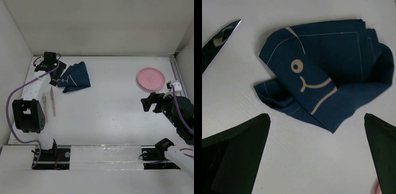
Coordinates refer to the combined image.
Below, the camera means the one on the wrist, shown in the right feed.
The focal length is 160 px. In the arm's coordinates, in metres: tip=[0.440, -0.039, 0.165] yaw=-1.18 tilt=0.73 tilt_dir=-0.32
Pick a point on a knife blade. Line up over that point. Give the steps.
Knife blade: pixel (212, 46)
Where the gripper would land: (276, 82)
Gap right in the image: about -0.078 m
Gap up in the image: about 0.062 m
Image right, in the arm's axes = (cos(yaw), sin(yaw)) = (cos(-1.18), sin(-1.18)) = (0.381, -0.925)
Image up, in the arm's axes = (-sin(yaw), cos(yaw)) = (0.925, 0.381)
Move = gap right * image right + gap up * image up = -0.078 * (0.381, -0.925) + 0.062 * (0.925, 0.381) = (0.028, 0.096) m
Goal = tip + move = (0.440, -0.039) + (0.028, 0.096) = (0.468, 0.057) m
Length of the move = sqrt(0.028^2 + 0.096^2) = 0.100 m
Lined up to begin with (within 0.02 m)? 0.100 >= 0.02, so no
